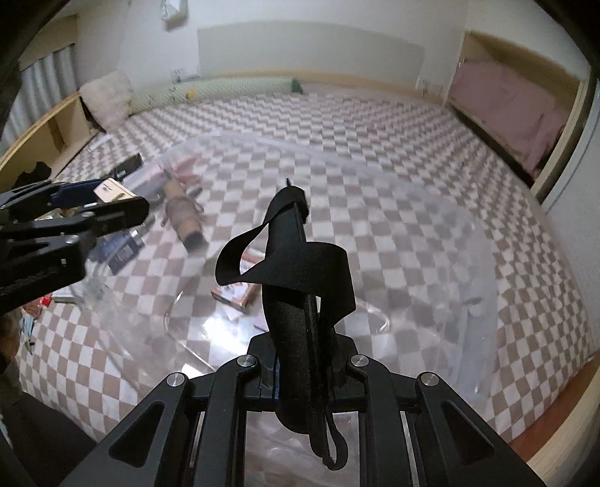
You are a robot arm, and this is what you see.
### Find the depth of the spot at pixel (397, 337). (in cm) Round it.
31 centimetres

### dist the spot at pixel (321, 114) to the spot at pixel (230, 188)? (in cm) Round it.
52 centimetres

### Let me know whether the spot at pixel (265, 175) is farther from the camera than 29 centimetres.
yes

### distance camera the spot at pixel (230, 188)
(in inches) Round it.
20 inches

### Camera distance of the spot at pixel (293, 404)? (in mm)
80 millimetres

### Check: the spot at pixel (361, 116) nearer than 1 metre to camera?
yes

